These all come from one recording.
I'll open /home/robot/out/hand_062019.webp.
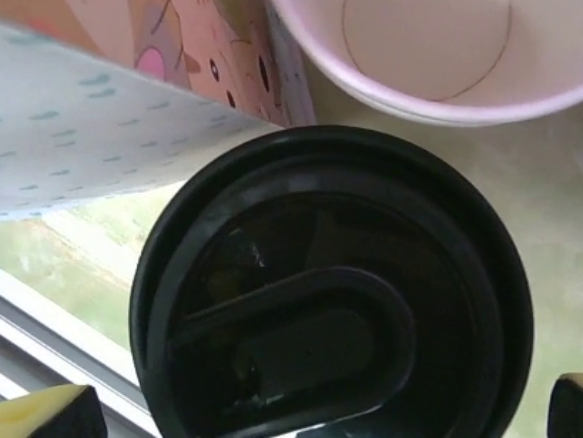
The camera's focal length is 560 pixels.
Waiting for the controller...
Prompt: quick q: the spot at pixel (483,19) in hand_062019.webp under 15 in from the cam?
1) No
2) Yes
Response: 2

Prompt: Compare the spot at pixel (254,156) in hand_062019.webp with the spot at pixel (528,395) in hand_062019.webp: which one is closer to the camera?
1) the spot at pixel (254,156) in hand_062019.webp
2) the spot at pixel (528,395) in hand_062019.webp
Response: 1

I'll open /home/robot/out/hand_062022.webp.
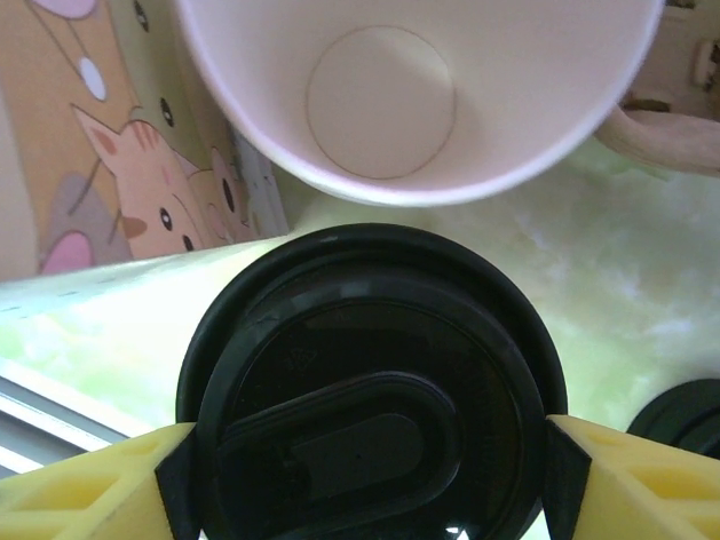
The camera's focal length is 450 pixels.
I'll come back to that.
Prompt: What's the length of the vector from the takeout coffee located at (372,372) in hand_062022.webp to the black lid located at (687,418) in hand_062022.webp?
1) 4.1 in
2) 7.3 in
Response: 2

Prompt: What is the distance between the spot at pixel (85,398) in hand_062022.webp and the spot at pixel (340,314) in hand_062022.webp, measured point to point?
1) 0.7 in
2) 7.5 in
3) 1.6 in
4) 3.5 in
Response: 2

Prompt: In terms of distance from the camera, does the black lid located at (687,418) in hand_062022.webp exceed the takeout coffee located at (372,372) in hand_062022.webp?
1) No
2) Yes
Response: 2

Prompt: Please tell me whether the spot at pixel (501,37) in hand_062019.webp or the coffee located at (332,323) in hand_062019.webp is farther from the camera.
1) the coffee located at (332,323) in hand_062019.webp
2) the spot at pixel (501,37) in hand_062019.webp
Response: 2

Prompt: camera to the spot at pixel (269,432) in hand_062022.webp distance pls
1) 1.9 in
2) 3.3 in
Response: 2

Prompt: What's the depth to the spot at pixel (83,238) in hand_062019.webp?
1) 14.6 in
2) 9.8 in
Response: 2

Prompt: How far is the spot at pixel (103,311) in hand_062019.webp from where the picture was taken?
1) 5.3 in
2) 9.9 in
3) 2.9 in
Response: 2

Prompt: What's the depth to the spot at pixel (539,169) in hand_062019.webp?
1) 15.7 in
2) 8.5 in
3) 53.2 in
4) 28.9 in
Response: 2

